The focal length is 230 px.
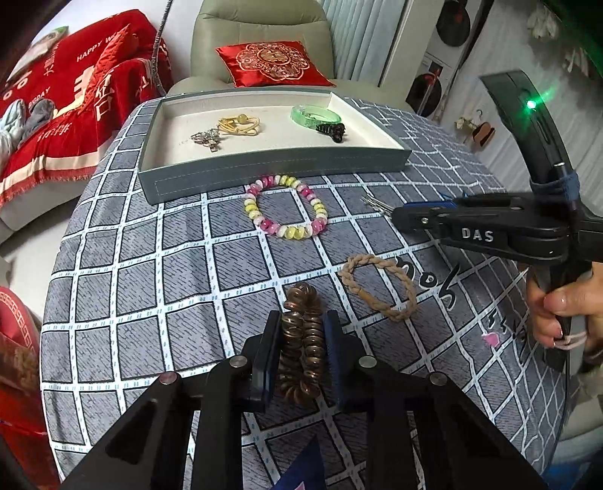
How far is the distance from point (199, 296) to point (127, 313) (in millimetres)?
53

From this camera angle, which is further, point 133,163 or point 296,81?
point 296,81

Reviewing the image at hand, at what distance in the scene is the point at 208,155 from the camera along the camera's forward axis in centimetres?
20.8

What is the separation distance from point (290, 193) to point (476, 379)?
0.224m

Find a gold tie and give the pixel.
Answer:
(241, 124)

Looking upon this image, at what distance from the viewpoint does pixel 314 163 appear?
8.04 inches

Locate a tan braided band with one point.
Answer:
(381, 287)

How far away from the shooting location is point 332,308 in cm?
14.4

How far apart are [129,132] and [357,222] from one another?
0.326 m

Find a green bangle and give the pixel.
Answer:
(315,113)

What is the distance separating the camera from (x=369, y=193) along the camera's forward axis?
22.1 cm

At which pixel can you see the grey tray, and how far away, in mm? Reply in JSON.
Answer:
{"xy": [264, 170], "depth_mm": 189}

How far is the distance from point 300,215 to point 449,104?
260.1 cm

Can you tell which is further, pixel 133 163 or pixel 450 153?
pixel 450 153

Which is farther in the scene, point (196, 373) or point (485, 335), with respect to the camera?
point (485, 335)

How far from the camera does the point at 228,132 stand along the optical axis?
0.239m

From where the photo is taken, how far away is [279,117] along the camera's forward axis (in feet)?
0.949

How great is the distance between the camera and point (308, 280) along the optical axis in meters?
0.152

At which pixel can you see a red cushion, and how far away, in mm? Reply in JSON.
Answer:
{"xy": [271, 62], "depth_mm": 668}

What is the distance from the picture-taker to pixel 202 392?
0.062 metres

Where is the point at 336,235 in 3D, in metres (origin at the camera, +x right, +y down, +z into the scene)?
(0.025, -0.017, 0.180)

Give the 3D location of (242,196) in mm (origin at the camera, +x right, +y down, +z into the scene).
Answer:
(-52, -52, 186)

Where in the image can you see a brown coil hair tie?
(300,298)
